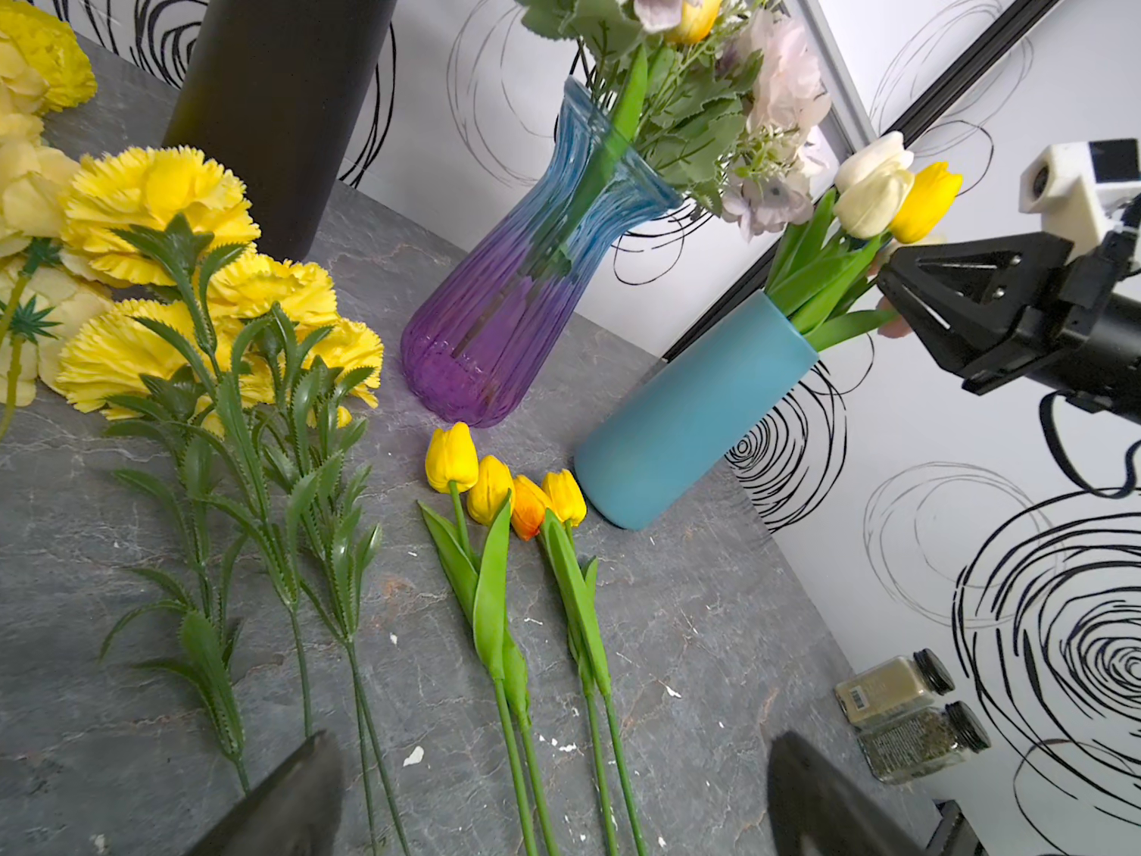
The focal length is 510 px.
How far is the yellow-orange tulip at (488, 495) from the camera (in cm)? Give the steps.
Physical size ≈ 4.2 cm
Edges: (478, 522), (502, 462)
Size in pixels = √((502 − 478)² + (522 − 462)²) = 65 px
Distance = focal length × physical size ÷ size in pixels = 510 × 4.2 ÷ 65 = 33.0 cm
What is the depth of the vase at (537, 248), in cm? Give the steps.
Physical size ≈ 21.5 cm
Edges: (418, 397), (625, 141)
Size in pixels = √((625 − 418)² + (397 − 141)²) = 329 px
Distance = focal length × physical size ÷ size in pixels = 510 × 21.5 ÷ 329 = 33.3 cm
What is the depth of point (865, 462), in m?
0.75
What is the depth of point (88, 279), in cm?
21.7
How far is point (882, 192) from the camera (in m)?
0.31
